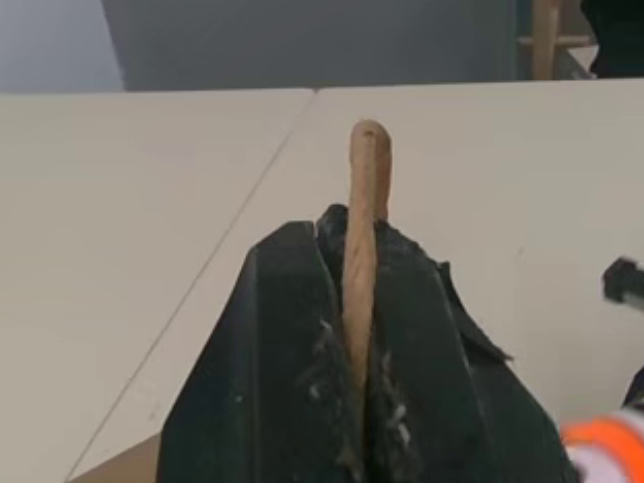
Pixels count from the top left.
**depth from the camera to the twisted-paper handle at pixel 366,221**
8.2 centimetres

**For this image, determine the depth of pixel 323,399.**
6.2 centimetres

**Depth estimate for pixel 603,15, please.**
125.3 centimetres

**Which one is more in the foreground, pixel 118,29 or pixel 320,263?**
pixel 320,263

